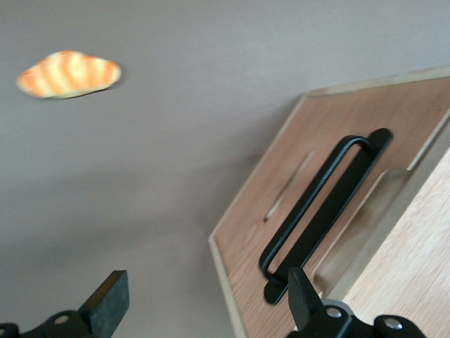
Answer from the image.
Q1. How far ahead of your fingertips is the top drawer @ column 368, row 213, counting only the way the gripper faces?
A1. About 7.3 centimeters.

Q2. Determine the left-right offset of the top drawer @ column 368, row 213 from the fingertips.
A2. 13.5 centimeters right.

